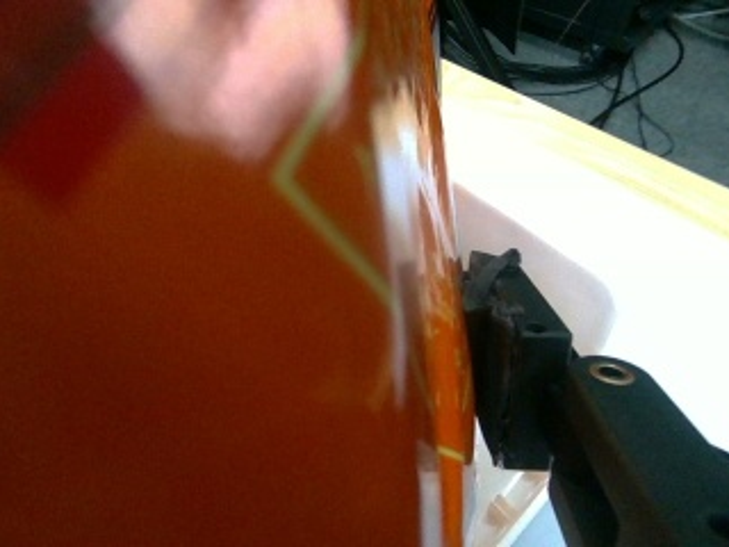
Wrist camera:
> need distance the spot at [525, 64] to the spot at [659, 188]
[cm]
Roughly 119.4 centimetres in a straight line.
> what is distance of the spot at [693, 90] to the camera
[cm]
That's 134.4 centimetres.
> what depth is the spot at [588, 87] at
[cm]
Somewhere near 139.0 centimetres.
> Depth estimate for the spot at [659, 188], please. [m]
0.341 metres.
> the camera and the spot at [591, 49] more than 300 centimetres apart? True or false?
False.
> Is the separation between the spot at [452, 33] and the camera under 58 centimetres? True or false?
False.
